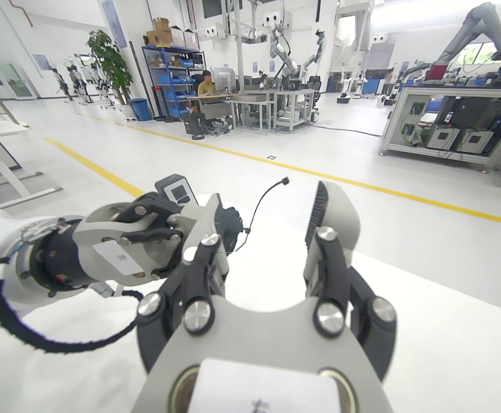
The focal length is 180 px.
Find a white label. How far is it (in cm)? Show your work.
Location: (108, 250)
Edge pixels: (101, 242), (136, 273)
Span in pixels = √((136 - 101)² + (273 - 242)²) = 47 px
True span ≈ 3.8 cm
Distance from the camera = focal length · true span / span in pixels = 180 · 3.8 / 47 = 14.6 cm
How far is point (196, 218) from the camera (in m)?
0.140
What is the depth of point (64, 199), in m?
1.761
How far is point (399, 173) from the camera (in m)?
2.215
